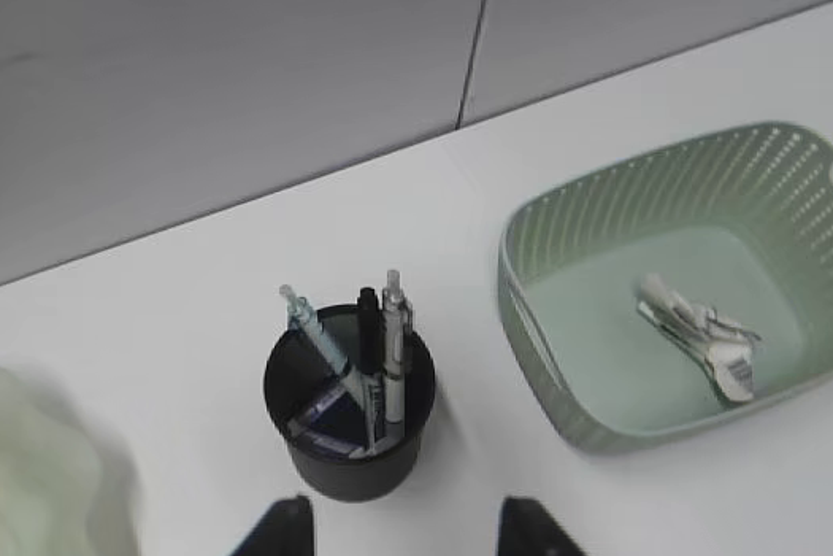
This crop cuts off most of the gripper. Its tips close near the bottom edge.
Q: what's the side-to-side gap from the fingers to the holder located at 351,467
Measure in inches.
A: 0.8 inches to the left
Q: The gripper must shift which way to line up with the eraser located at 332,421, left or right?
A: left
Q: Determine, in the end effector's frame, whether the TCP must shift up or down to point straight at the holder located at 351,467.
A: down
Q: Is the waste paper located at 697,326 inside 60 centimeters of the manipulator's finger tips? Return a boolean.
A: true
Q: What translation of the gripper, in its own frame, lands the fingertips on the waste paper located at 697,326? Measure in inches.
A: 7.2 inches to the right, 3.5 inches down and 13.7 inches forward
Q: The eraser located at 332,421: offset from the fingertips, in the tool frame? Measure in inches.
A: 1.2 inches to the left, 4.1 inches down and 9.8 inches forward
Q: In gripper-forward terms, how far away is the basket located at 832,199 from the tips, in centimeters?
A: about 34.8 centimeters
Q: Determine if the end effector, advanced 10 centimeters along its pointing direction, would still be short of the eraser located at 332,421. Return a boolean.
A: true
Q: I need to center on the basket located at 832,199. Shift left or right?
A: right
